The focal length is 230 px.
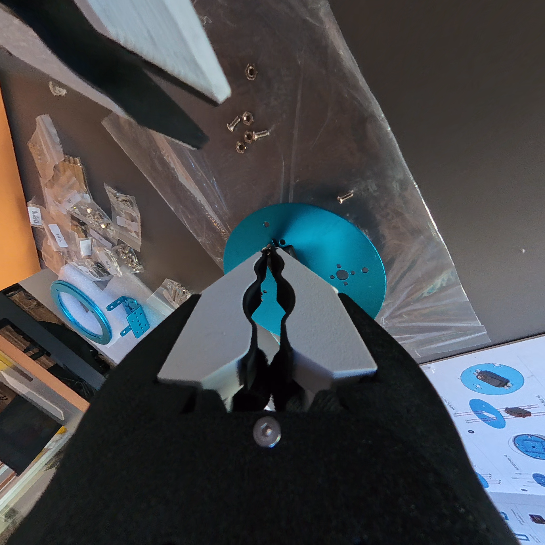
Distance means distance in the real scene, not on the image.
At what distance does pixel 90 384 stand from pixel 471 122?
4.344 ft

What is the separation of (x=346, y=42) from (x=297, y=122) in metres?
0.042

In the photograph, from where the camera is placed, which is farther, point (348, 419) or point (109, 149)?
point (109, 149)

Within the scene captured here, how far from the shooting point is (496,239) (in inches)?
5.50

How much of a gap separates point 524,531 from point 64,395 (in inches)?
48.06

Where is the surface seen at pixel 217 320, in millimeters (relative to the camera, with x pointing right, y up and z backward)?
(-20, -17, -83)

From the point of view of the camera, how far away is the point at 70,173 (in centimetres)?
22.6

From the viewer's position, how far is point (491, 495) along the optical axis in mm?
263

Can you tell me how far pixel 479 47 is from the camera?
10.4cm

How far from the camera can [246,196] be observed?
18.1 cm

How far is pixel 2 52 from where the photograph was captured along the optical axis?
188mm

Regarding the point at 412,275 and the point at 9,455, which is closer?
the point at 412,275

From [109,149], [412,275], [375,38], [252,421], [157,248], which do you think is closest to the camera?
[252,421]

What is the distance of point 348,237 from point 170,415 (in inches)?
4.84

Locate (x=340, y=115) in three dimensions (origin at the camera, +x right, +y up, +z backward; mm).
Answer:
(40, 92, -134)

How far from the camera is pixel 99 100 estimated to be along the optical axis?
0.073m

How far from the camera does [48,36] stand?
0.063 meters

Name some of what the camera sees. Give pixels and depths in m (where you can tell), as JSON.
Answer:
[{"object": "blue bracket", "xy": [132, 318], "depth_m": 0.305}, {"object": "instruction sheet", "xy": [501, 413], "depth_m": 0.205}, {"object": "clear plastic bag", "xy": [339, 118]}, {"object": "blue ring", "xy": [79, 312]}, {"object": "orange box", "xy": [14, 206], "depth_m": 0.277}, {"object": "small silver screw", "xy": [267, 248]}]
